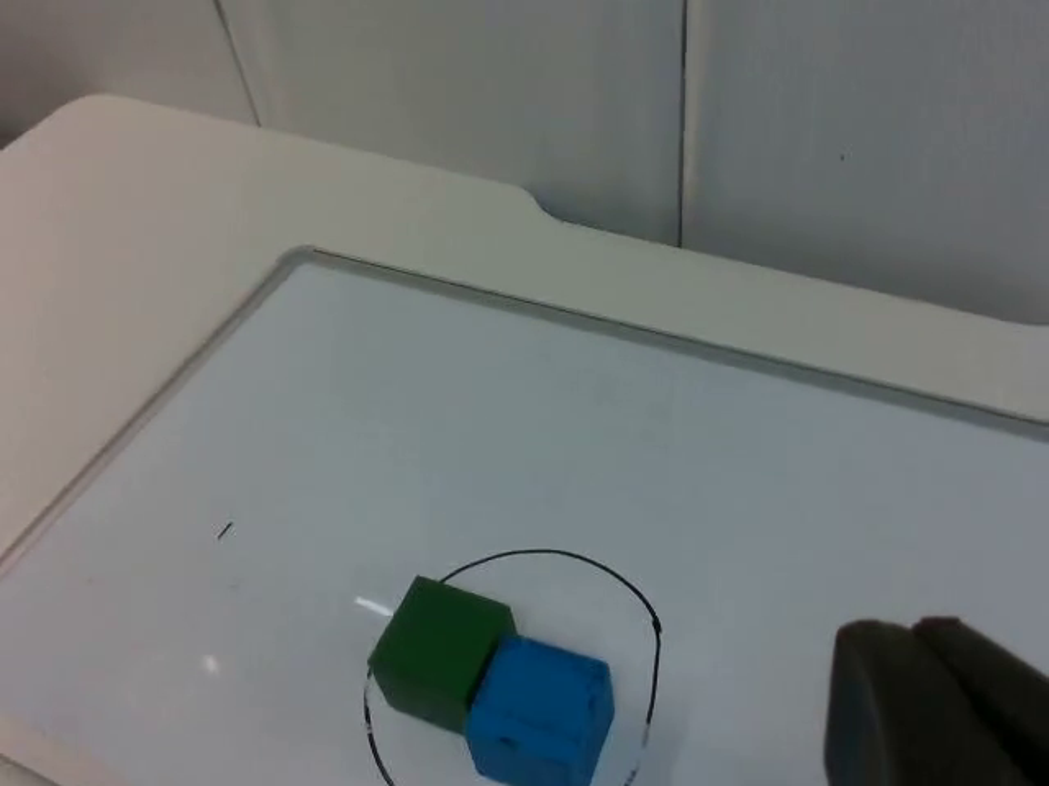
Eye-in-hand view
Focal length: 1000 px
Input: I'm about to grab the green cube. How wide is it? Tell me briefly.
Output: Maybe 5.1 cm.
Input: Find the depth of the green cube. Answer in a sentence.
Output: It's roughly 44.7 cm from the lens.
